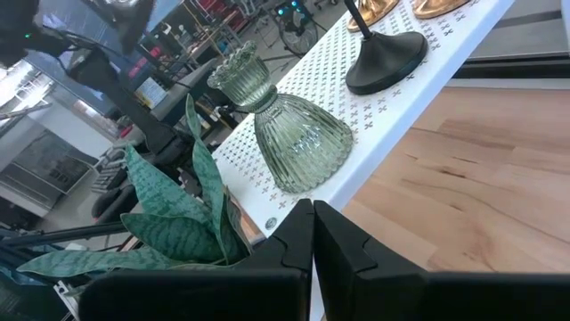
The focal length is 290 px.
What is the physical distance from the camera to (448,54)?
0.650 ft

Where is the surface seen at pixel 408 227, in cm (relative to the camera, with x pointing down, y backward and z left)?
(6.9, -30.4, -13.0)

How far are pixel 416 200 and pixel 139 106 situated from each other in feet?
1.965

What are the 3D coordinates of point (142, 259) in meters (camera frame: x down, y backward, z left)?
(0.082, -0.245, 0.122)

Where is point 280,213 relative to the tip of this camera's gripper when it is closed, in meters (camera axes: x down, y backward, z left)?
(0.017, -0.092, 0.014)

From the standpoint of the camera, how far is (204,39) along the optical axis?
178.85 inches

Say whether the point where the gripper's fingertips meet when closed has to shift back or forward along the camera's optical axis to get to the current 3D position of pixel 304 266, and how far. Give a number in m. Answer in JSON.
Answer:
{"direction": "back", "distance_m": 0.050}

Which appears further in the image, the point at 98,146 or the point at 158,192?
the point at 98,146

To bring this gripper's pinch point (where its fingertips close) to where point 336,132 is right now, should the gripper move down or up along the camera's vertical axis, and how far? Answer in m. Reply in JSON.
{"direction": "up", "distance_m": 0.039}

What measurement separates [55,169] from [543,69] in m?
5.188

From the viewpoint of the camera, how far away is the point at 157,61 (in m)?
0.940

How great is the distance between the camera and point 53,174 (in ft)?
13.415

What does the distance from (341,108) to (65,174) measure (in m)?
5.083

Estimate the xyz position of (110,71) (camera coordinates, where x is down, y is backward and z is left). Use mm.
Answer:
(-197, -628, 382)

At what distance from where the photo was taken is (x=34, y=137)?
3.925m

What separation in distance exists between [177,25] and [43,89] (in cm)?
202.4

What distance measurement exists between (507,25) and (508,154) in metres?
1.761

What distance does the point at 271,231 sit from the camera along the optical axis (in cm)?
19.4

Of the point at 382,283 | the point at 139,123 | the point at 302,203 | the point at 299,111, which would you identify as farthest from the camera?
the point at 139,123

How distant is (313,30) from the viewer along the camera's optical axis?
3.557 m

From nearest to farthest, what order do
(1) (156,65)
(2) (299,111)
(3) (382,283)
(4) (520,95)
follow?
(3) (382,283), (2) (299,111), (4) (520,95), (1) (156,65)

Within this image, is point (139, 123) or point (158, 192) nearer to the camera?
point (158, 192)

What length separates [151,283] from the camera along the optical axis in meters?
0.034

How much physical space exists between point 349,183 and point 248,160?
133mm

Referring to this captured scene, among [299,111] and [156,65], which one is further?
[156,65]

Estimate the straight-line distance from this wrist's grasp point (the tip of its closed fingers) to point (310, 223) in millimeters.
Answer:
28

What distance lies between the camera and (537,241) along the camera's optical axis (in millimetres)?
226
